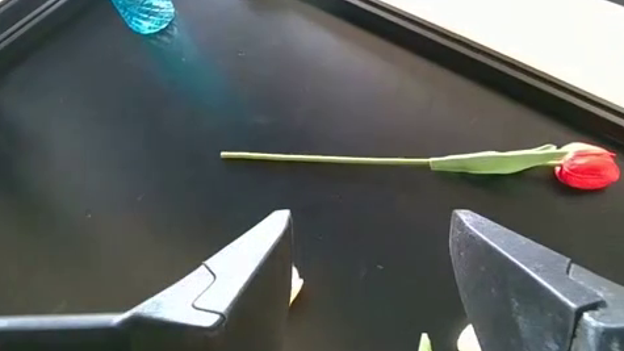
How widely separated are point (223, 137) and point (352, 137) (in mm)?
122

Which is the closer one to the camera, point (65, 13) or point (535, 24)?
point (65, 13)

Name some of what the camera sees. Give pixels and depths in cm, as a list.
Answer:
- red tulip [585,166]: 32.2 cm

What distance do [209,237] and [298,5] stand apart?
27.8 cm

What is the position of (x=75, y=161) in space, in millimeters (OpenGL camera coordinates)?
(-224, 14, -419)

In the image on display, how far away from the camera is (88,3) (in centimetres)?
52.1

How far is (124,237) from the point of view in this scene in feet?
1.228

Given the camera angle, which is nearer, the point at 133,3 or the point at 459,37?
the point at 459,37

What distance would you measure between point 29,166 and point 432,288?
0.387m

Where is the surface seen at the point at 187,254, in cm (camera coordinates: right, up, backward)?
(-10.1, -6.4, -35.9)

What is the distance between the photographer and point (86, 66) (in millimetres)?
477

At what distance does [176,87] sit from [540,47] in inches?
57.16

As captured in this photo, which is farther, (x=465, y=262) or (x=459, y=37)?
(x=459, y=37)

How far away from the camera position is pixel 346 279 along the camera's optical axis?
33.2cm

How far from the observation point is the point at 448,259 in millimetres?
327

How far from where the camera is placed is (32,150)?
0.432m

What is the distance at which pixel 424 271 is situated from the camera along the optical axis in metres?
0.326

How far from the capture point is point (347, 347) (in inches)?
12.21
